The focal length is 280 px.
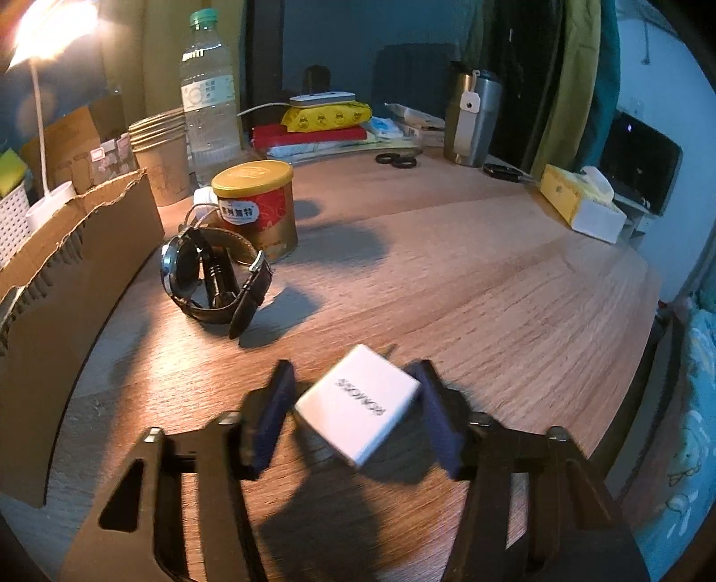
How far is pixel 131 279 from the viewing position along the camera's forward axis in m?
0.17

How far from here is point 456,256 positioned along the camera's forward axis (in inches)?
8.00

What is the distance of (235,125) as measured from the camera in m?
0.25

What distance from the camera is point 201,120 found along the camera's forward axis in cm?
22.4

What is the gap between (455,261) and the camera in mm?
198

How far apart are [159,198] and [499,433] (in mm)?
375

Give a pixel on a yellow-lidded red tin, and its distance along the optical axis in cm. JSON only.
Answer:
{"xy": [254, 206], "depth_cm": 15.6}

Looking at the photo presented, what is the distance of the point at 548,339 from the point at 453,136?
333 mm

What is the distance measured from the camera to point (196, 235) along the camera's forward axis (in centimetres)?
15.2

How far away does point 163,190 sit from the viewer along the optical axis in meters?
0.26

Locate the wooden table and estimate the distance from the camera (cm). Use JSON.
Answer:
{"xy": [491, 277], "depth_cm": 18.7}

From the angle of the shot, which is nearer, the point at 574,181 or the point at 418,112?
the point at 574,181

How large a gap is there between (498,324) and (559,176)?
287 mm

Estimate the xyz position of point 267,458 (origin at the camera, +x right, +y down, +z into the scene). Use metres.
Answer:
(-0.027, 0.051, 0.072)

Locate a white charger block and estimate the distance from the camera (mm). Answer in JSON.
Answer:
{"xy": [359, 404], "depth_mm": 96}

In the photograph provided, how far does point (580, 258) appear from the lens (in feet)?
0.70

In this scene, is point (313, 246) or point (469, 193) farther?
point (469, 193)

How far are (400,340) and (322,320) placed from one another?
4.5 cm

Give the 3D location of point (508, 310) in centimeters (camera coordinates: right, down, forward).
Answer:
(10.3, 1.2, 16.4)

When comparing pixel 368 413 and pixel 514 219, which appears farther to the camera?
pixel 514 219
